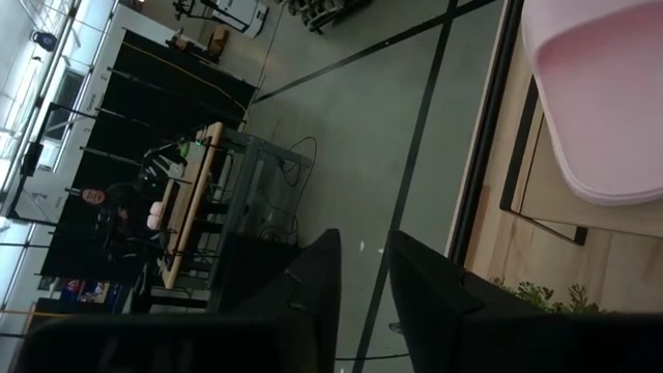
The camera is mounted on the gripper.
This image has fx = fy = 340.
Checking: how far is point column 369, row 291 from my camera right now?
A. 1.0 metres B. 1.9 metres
B

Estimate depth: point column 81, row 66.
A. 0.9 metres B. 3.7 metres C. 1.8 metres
B

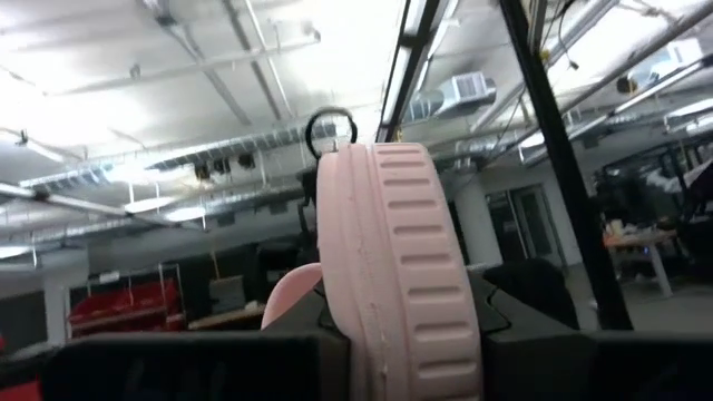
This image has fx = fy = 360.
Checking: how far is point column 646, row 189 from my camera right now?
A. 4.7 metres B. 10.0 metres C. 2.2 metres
A

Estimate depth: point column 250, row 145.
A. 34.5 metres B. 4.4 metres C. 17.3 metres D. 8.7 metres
B

